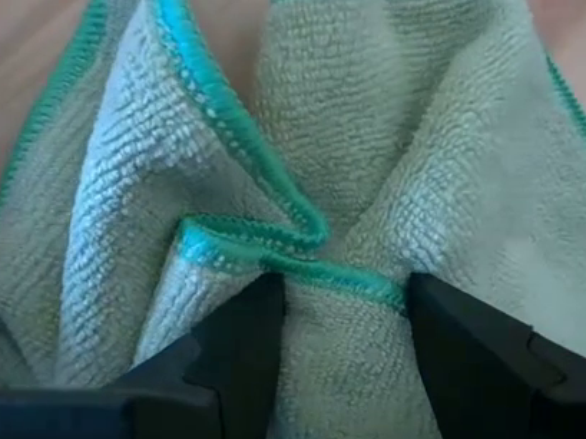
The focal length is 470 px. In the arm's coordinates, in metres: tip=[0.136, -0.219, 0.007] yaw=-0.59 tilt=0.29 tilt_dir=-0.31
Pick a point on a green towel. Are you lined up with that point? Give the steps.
Green towel: pixel (335, 324)
Spot straight below the gripper: (346, 292)
Error right in the image ≈ -0.006 m
Error up in the image ≈ -0.004 m
Image right, in the arm's axes = (cos(yaw), sin(yaw)) = (cos(-0.59), sin(-0.59)) = (0.831, -0.556)
Image up, in the arm's axes = (-sin(yaw), cos(yaw)) = (0.556, 0.831)
Move = error right * image right + error up * image up = -0.006 * (0.831, -0.556) + (-0.004) * (0.556, 0.831) = (-0.007, 0.000) m
Target = tip + move = (0.136, -0.219) + (-0.007, 0.000) = (0.129, -0.219) m
Distance to move = sqrt((-0.007)^2 + 0.000^2) = 0.007 m
Lined up (within 0.02 m)? 0.007 < 0.02, so yes
